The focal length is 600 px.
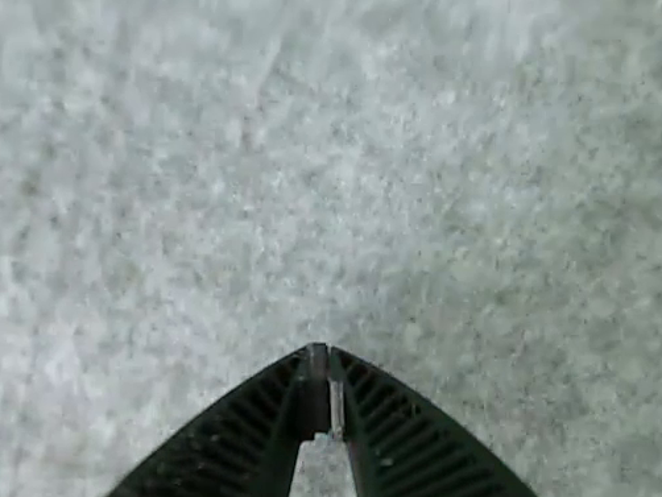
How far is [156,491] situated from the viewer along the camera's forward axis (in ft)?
0.281

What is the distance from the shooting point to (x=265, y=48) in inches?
5.18

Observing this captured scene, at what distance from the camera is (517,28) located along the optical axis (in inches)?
5.15

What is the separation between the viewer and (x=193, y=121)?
0.435 ft

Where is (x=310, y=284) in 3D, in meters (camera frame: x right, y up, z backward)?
(-0.005, -0.008, -0.134)

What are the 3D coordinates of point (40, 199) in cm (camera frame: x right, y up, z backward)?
(-6.3, 1.1, -13.4)

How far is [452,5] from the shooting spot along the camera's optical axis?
0.131m

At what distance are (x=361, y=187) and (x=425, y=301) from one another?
29 mm

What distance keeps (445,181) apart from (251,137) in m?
0.044

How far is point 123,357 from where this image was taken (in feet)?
0.445

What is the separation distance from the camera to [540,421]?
0.136 metres

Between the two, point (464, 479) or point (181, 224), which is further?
point (181, 224)

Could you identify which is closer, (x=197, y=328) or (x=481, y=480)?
(x=481, y=480)

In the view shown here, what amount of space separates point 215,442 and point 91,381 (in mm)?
53

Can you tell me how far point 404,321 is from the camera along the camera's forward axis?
0.135 meters

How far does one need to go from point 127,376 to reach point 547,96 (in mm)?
112

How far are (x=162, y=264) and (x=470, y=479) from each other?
0.265 feet

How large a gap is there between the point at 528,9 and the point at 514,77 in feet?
0.048

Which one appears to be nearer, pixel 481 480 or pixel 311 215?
pixel 481 480

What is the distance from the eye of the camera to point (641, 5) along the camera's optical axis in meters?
0.131

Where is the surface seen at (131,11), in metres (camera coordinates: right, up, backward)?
(-0.042, 0.050, -0.131)
